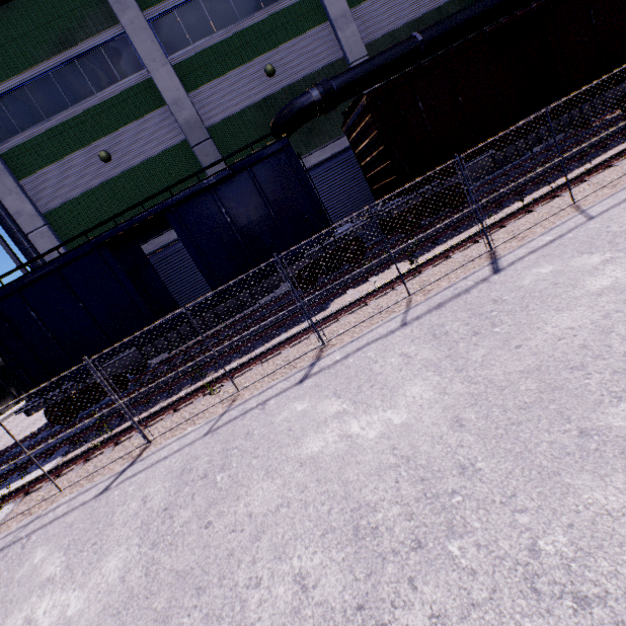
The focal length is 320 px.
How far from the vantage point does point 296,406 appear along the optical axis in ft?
17.5

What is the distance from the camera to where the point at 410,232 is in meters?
11.1

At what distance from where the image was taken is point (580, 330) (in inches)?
160

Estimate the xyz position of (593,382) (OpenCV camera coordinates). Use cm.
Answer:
(286, 71, 332)

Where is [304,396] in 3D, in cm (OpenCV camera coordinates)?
(-15, 141, 551)

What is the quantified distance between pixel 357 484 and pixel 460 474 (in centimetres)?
111

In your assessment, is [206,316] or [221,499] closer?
[221,499]

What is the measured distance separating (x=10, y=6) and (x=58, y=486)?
1770 centimetres

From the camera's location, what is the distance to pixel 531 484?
2741 mm

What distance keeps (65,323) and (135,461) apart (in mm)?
6315

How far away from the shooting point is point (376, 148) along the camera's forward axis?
37.5ft

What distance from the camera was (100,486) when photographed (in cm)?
615

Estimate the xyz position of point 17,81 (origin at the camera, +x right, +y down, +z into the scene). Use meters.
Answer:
(-11.87, -9.30, 12.93)

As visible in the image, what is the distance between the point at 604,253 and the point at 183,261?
15015 millimetres

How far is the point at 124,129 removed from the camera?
13812mm

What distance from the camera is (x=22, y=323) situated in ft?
33.0

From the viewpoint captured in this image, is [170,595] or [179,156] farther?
[179,156]

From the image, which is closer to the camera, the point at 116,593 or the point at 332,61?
the point at 116,593

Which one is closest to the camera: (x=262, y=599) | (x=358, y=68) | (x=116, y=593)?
(x=262, y=599)

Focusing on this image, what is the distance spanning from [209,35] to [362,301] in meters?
14.2

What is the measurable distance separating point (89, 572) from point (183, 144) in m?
15.0

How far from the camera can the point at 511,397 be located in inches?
144

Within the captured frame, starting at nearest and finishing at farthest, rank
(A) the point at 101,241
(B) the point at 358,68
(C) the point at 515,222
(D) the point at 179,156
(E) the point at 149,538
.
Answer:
(E) the point at 149,538, (C) the point at 515,222, (A) the point at 101,241, (B) the point at 358,68, (D) the point at 179,156
